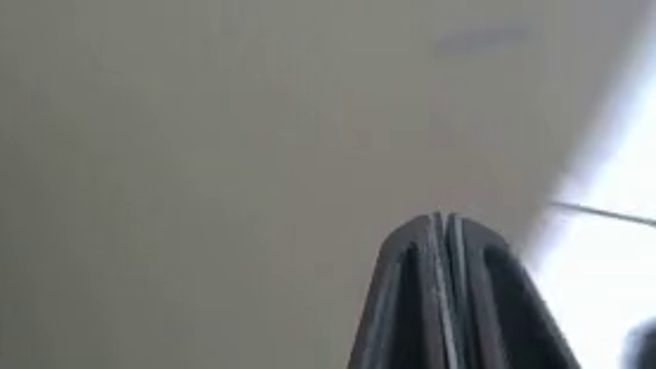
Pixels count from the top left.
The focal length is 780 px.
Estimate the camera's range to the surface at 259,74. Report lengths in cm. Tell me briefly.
In this image, the depth of the surface at 259,74 is roughly 41.3 cm.
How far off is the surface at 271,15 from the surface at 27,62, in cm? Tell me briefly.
The straight-line distance between the surface at 27,62 and the surface at 271,15 is 13.1 cm.
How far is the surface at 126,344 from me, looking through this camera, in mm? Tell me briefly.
Looking through the camera, the surface at 126,344 is about 562 mm away.
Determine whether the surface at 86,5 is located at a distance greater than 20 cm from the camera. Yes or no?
Yes.
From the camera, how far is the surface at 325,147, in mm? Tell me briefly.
The estimated depth of the surface at 325,147 from the camera is 437 mm.
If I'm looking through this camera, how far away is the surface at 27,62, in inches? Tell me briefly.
The distance from the camera to the surface at 27,62 is 16.4 in.
